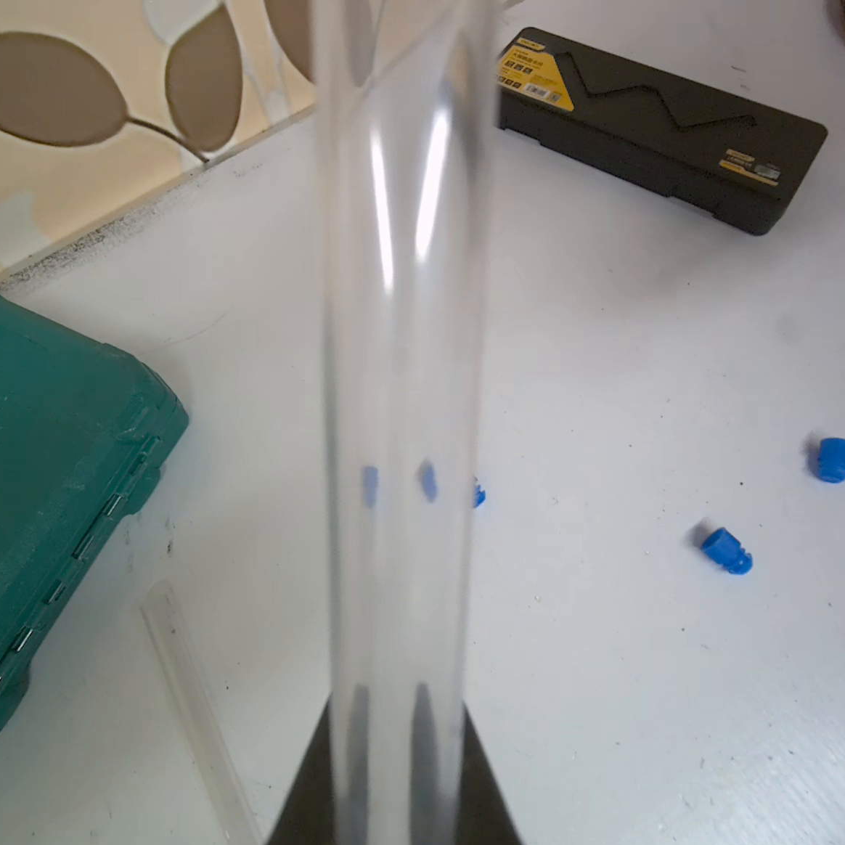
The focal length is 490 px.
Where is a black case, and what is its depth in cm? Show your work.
Location: (705, 147)
Endpoints: (499, 81), (799, 183)
Size in pixels = sqrt((799 - 499)^2 + (183 - 81)^2) = 317 px
Actual size: about 22.4 cm
Distance = focal length * actual size / size in pixels = 490 * 22.4 / 317 = 34.6 cm
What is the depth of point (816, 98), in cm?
38.6
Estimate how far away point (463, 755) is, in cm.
6.9
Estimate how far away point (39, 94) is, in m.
0.350
